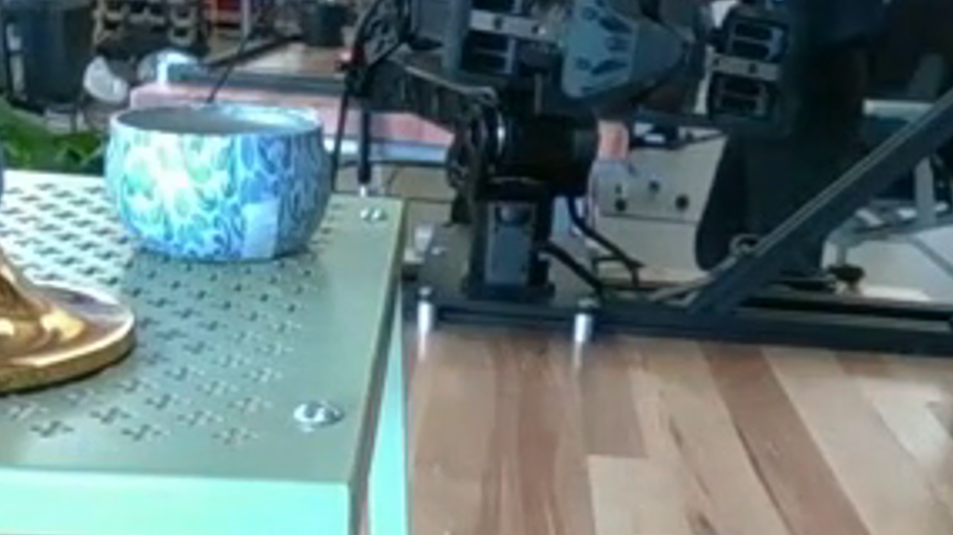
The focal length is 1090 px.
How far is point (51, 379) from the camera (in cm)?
21.0
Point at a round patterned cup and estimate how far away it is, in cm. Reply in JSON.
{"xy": [215, 165], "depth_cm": 28.6}
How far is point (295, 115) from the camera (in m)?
0.315
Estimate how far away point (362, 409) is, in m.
0.213
